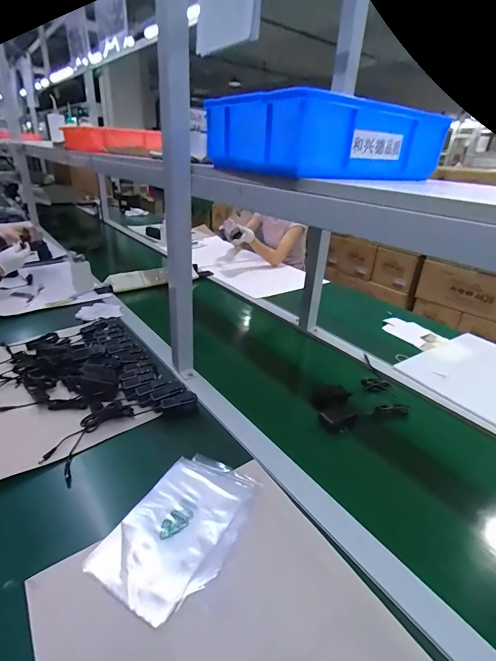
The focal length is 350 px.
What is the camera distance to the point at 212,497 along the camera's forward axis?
0.557 meters

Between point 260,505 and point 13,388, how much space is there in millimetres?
596

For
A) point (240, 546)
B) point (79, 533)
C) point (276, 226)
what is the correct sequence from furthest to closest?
point (276, 226)
point (79, 533)
point (240, 546)

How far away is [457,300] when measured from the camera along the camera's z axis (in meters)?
2.167

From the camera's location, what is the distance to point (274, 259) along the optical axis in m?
1.694

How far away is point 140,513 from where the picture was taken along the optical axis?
51.8 cm

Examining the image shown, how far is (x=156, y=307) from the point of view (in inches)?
54.23

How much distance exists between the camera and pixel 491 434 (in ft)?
2.353

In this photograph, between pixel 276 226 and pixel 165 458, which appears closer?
pixel 165 458

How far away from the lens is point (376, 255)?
8.033 ft

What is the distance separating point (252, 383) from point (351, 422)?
0.459 metres

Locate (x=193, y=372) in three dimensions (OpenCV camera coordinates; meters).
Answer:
(-0.133, 0.100, 0.845)

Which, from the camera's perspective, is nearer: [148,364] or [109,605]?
[109,605]

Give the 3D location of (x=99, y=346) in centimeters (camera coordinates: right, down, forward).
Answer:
(-34.4, 3.8, 80.9)

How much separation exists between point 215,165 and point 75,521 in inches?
25.92

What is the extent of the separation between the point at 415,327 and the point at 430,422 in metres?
0.437

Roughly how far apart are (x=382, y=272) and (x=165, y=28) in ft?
7.301

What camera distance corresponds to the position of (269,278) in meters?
1.718

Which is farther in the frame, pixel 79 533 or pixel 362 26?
pixel 362 26

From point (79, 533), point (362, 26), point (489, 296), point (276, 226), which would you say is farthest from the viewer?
point (489, 296)

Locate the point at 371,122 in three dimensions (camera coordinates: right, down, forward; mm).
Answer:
(179, -302, 508)

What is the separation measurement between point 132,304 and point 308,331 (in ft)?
2.254

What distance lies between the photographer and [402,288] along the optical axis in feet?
8.024
